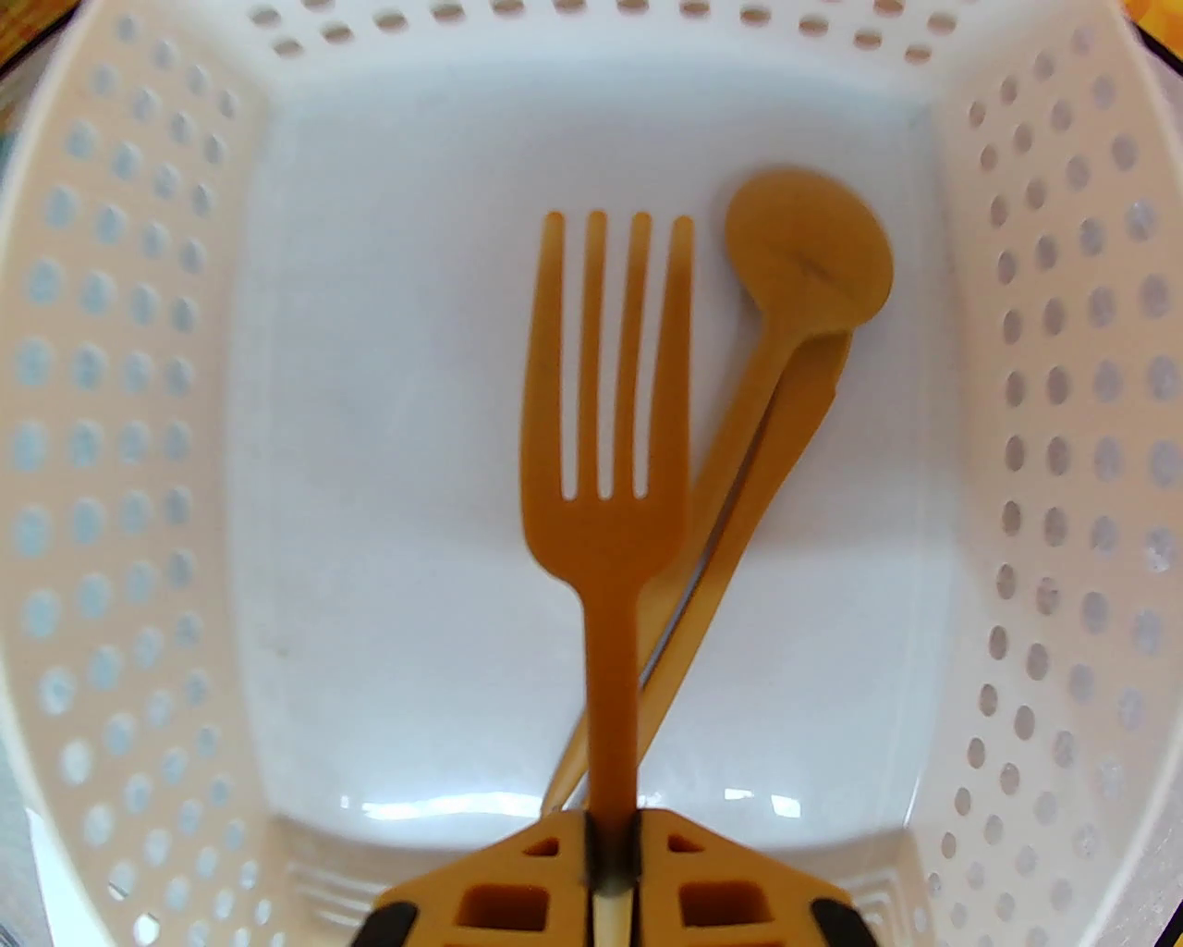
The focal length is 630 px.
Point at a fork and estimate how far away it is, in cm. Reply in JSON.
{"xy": [602, 544], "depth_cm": 8.8}
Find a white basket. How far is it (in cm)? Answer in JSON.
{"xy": [293, 672], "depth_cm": 14.2}
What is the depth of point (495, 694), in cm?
14.3
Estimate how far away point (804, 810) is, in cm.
14.8
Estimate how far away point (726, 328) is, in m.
0.14
